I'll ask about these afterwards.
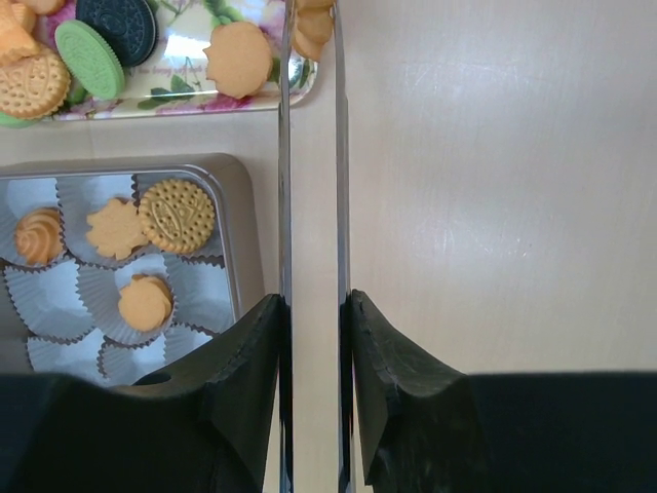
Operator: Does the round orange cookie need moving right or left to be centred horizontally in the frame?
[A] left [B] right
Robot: B
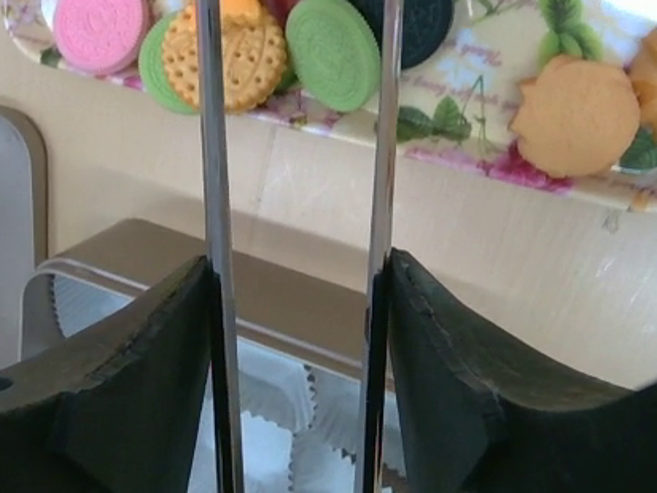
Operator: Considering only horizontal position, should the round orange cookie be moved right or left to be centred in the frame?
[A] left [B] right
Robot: A
